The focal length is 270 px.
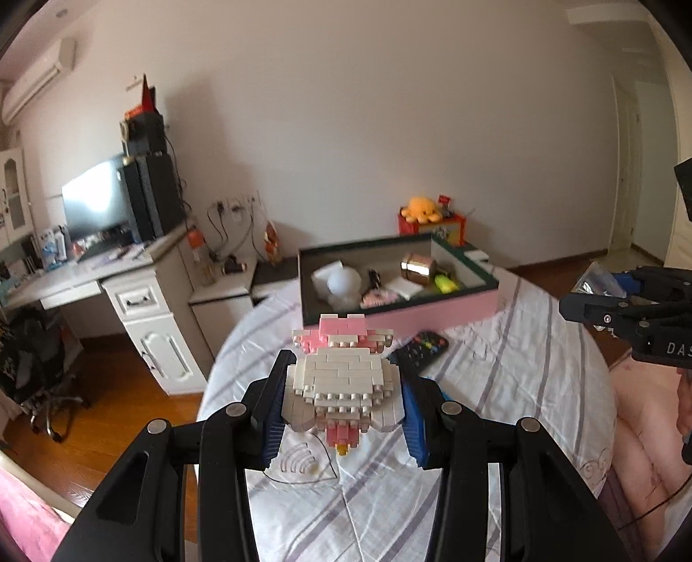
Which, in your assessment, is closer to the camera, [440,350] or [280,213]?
[440,350]

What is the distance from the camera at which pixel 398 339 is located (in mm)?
355

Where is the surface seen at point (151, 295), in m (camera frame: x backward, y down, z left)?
(-0.862, 0.054, 0.747)

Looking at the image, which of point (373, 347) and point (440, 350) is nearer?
point (373, 347)

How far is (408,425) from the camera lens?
81 mm

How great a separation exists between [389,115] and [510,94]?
0.930 meters

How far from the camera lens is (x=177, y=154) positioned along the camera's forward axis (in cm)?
110.8

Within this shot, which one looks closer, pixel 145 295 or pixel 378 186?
pixel 145 295

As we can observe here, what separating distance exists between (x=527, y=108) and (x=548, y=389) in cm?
197.7

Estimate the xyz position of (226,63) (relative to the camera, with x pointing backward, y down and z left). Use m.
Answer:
(-0.954, -1.101, 0.590)

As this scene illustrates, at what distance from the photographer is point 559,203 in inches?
65.29

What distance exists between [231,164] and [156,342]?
3.011 feet

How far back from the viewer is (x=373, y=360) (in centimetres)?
9.5

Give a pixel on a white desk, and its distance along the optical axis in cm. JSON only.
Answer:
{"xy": [138, 305], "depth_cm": 86.2}

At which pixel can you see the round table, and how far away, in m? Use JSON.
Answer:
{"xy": [502, 394], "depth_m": 0.248}

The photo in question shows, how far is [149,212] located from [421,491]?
4.119 feet

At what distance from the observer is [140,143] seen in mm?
822

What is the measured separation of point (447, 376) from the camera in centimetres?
28.7

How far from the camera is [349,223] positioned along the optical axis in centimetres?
145.9
